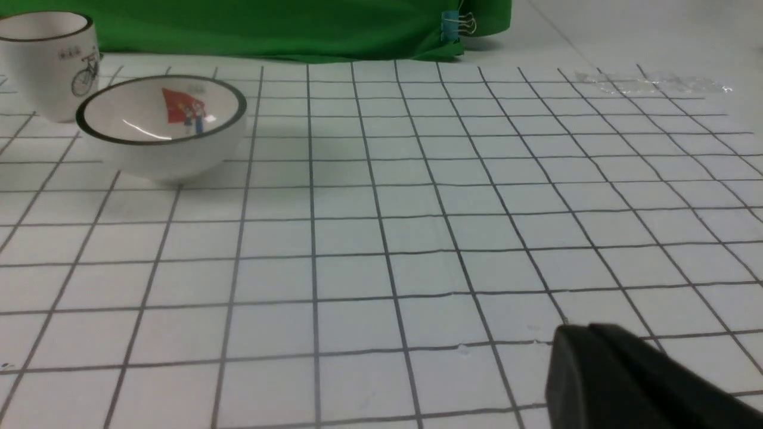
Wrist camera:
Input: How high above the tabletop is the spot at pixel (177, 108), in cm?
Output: 3.1 cm
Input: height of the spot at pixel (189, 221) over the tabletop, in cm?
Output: 0.0 cm
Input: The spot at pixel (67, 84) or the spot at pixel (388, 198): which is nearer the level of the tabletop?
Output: the spot at pixel (388, 198)
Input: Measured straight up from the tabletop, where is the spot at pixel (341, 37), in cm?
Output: 2.9 cm
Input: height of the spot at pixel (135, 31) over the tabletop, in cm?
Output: 2.7 cm
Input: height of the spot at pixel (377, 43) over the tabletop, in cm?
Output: 2.3 cm
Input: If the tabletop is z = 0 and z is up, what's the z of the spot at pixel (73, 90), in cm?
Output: 3.3 cm
